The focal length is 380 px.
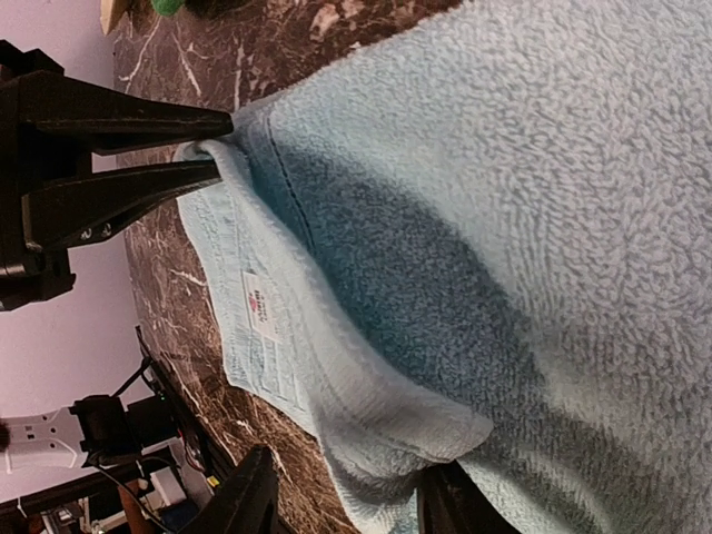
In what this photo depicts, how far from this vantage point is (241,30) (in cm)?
16.2

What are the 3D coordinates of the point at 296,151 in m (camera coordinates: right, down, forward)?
(-0.015, -0.035, 0.112)

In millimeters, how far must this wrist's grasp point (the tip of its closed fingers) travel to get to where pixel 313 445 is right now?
110

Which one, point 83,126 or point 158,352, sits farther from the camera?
point 158,352

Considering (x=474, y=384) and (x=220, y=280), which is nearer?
(x=474, y=384)

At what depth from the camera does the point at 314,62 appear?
130mm

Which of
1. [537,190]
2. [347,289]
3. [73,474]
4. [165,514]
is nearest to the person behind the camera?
[537,190]

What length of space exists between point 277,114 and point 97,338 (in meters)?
0.620

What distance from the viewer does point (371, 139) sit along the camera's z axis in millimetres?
89

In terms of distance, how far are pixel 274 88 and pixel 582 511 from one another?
0.597 ft

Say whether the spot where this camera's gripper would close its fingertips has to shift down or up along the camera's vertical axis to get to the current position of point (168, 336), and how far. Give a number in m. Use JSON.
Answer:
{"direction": "down", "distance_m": 0.025}

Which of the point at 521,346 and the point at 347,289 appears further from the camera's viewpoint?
the point at 347,289

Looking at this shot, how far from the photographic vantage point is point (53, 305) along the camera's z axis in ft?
1.604

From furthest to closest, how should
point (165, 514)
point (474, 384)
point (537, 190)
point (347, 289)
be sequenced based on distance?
point (165, 514), point (347, 289), point (474, 384), point (537, 190)

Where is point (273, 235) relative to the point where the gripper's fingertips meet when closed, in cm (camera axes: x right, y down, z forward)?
(-2.1, -6.1, 1.4)

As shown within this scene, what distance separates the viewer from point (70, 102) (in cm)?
9.5

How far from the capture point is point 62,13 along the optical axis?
0.390 m

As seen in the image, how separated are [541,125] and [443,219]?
3.2cm

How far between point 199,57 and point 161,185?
13.9 centimetres

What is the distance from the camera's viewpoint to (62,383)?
0.519m

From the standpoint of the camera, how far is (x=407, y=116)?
0.252 ft

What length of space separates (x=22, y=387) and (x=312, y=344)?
68.0cm

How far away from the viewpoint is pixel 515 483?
3.13 inches

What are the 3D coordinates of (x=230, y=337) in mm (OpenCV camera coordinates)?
(-65, 39, 206)

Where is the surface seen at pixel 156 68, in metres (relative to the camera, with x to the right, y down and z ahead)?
(-0.166, -0.174, 0.274)

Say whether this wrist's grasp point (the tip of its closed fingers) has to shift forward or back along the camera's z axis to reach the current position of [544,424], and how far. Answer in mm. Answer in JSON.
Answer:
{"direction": "back", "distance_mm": 23}

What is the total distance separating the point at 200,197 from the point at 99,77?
494 mm
